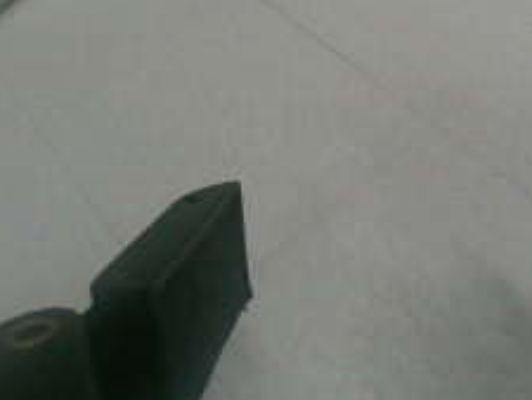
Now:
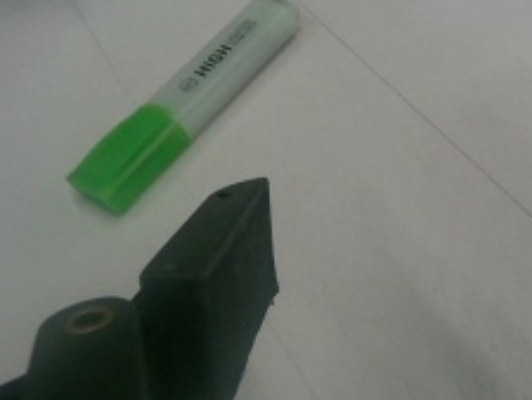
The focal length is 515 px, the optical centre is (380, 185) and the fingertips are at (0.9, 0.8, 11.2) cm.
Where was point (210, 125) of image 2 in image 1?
[16, 1]
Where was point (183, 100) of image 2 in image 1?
out of view
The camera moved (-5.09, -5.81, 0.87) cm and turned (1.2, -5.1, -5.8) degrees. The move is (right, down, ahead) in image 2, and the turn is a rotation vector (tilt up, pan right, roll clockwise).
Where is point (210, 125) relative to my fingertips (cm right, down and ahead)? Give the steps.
Match in image 1: (16, 1)
Lens distortion: small
Without the rotation = (16, 1) rotated by (-1.2, 5.1, 5.8) degrees = (101, -9)
Shift in y = -9 - 125 = -134 px
Pixels from centre = -9 - 185 = -194 px
Depth = (focal length * move down - pixels from centre * move ahead) / shift = (515 * (-5.81) - (-194) * 0.87) / (-134) = (-2992.15 - (-168.78)) / (-134) = -2823.37 / (-134) = 21.1 cm
Right of the camera = (x - centre x) * depth / focal length = (210 - 380) * 21.1 / 515 = -7.0 cm
Down from the camera = (y - centre y) * depth / focal length = (125 - 185) * 21.1 / 515 = -2.5 cm
Offset = (right, down, depth) - fingertips = (-7.0, -2.5, 21.1) - (0.9, 0.8, 11.2) = (-7.9, -3.3, 9.9) cm
Would the fingertips close on that exact spot? no
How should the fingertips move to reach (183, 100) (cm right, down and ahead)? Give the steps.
Match in image 1: out of view, so can't triangulate
Depth by eye: about 20.1 cm
Right of the camera = (x - centre x) * depth / focal length = (183 - 380) * 20.1 / 515 = -7.7 cm
Down from the camera = (y - centre y) * depth / focal length = (100 - 185) * 20.1 / 515 = -3.3 cm
Offset = (right, down, depth) - fingertips = (-7.7, -3.3, 20.1) - (0.9, 0.8, 11.2) = (-8.6, -4.1, 8.9) cm
Would the fingertips close on that exact spot? no
